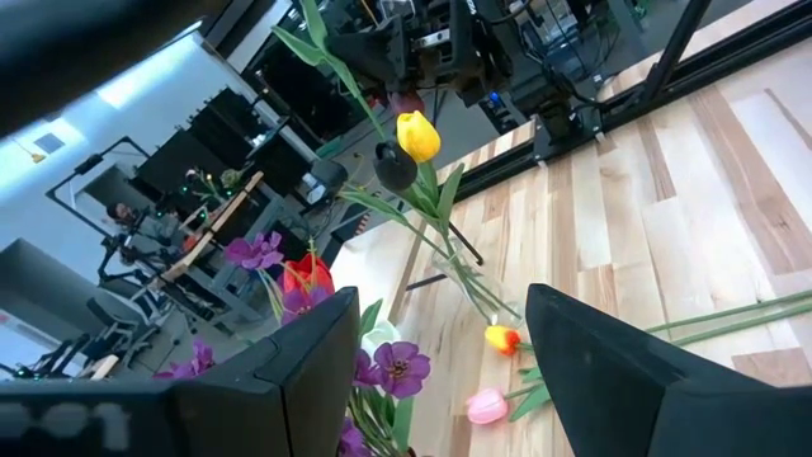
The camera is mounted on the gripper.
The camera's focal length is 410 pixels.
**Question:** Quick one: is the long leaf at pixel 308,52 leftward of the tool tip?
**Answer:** Yes.

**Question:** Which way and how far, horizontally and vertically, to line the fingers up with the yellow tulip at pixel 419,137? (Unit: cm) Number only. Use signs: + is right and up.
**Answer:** [-0.2, 1.2]

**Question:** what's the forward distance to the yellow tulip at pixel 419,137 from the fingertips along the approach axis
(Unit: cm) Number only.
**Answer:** 26.0

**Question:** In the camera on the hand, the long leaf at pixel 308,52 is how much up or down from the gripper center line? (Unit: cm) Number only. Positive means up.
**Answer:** 8.2

